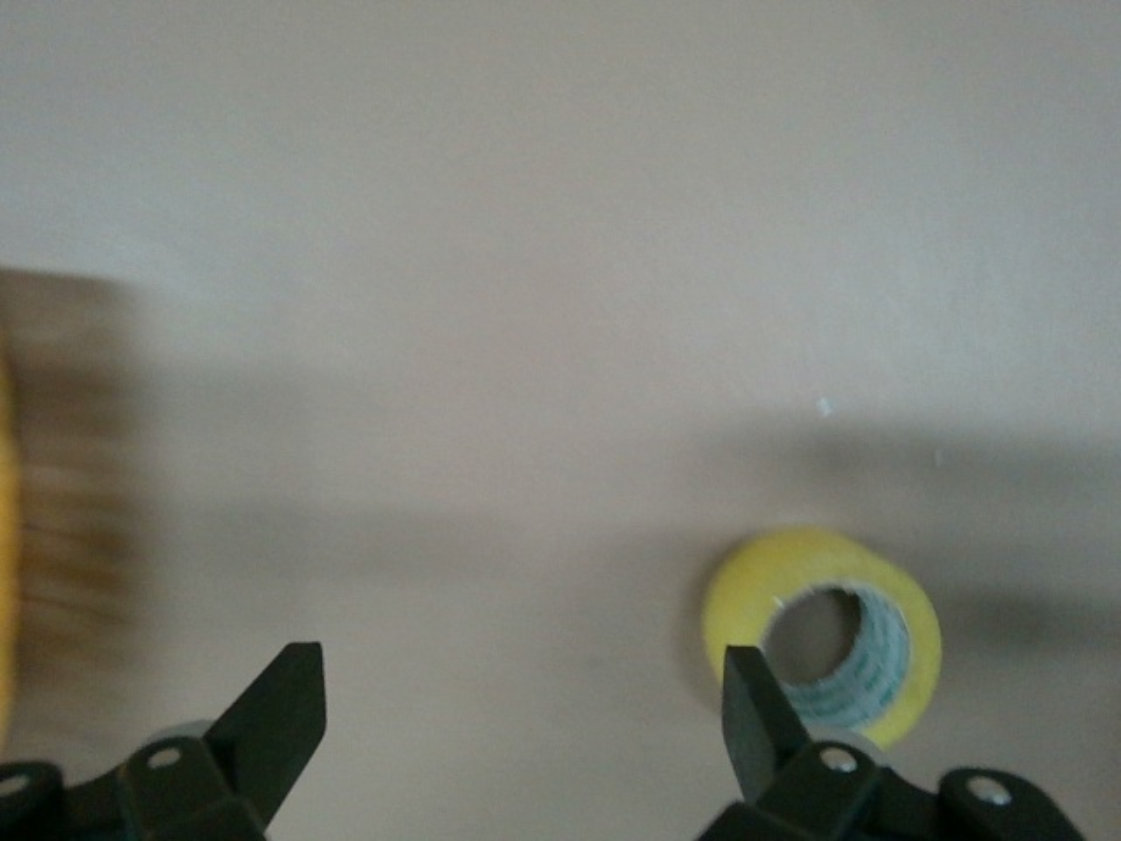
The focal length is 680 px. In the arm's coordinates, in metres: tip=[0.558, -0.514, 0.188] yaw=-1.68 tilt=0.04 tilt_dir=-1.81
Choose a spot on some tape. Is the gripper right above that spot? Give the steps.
Tape: at (878, 692)
Where the gripper would land: (530, 515)
Gap right in the image ≈ 0.164 m
Gap up in the image ≈ -0.082 m
Image right, in the arm's axes = (cos(yaw), sin(yaw)) = (cos(-1.68), sin(-1.68)) = (-0.109, -0.994)
Image up, in the arm's axes = (-sin(yaw), cos(yaw)) = (0.994, -0.109)
Move = gap right × image right + gap up × image up = 0.164 × (-0.109, -0.994) + (-0.082) × (0.994, -0.109) = (-0.099, -0.154) m
Goal = tip + move = (0.558, -0.514) + (-0.099, -0.154) = (0.459, -0.668) m
Distance to move = √((-0.099)² + (-0.154)²) = 0.183 m
Lined up (within 0.02 m)? 0.183 ≥ 0.02, so no
